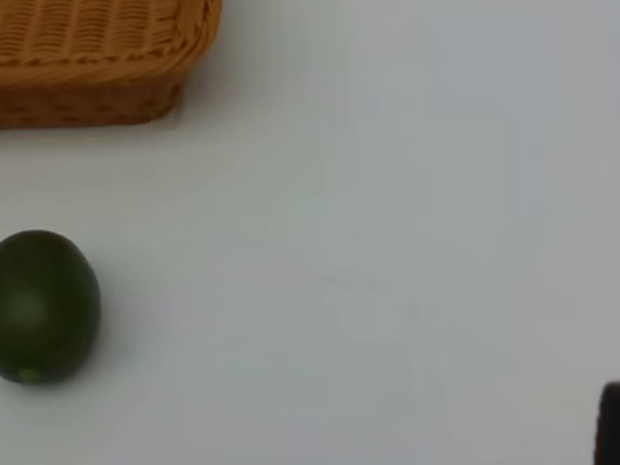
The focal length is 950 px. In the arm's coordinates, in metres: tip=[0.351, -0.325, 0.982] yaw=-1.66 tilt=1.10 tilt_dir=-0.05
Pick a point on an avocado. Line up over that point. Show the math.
Avocado: at (37, 304)
Going straight down, the gripper lands: below the picture
Gap right in the picture ~ -0.100 m
Gap up in the picture ~ 0.176 m
Picture right, in the arm's axes = (cos(yaw), sin(yaw)) = (cos(-1.66), sin(-1.66)) = (-0.089, -0.996)
Picture up, in the arm's axes = (-sin(yaw), cos(yaw)) = (0.996, -0.089)
Move = gap right * picture right + gap up * picture up = -0.100 * (-0.089, -0.996) + 0.176 * (0.996, -0.089) = (0.184, 0.084) m
New position = tip + move = (0.351, -0.325) + (0.184, 0.084) = (0.535, -0.241) m
Length of the move = sqrt(0.184**2 + 0.084**2) = 0.202 m
Lined up to begin with (within 0.02 m)? 0.202 >= 0.02, so no
